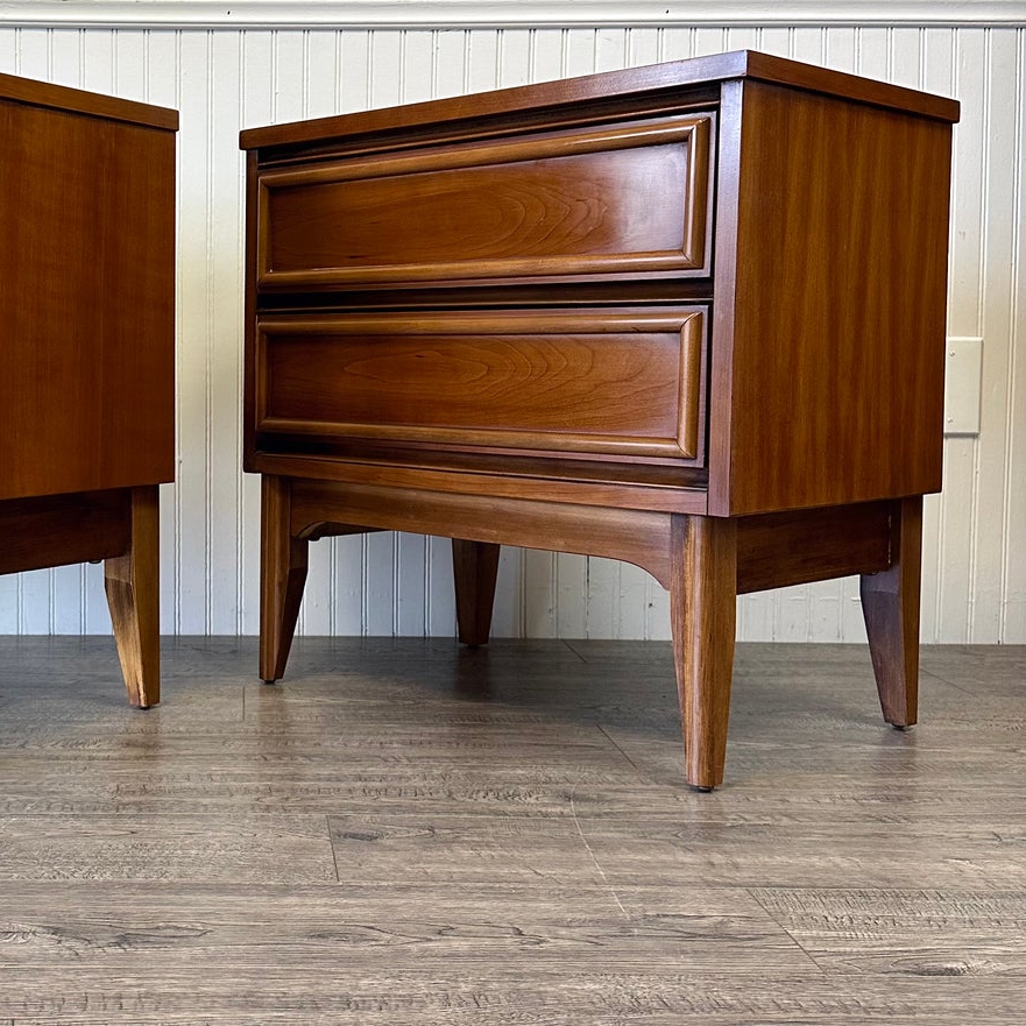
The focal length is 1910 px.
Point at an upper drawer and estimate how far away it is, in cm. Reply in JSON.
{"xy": [495, 210], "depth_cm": 159.7}
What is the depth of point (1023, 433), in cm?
205.1
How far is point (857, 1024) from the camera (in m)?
1.110
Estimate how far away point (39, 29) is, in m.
2.086
